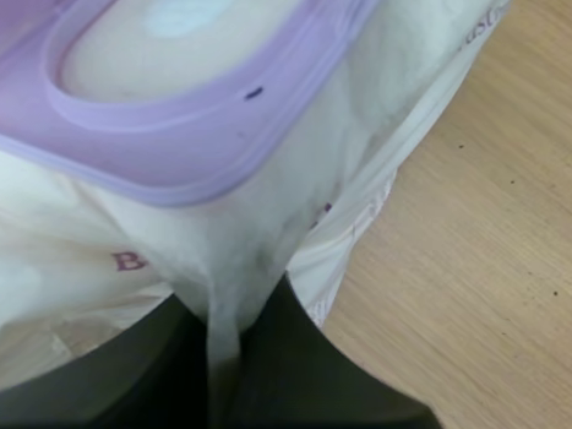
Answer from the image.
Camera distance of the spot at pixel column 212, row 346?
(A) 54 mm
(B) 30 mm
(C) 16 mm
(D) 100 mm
D
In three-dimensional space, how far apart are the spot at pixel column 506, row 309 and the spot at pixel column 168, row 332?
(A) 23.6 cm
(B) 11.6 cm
B
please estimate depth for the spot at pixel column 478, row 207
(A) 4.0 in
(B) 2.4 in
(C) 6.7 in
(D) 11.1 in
C
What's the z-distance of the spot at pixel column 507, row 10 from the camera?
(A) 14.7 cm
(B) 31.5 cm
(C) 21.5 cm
C
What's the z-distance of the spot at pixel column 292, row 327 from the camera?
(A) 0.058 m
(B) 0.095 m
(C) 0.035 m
B
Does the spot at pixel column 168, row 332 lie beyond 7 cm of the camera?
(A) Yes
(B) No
A
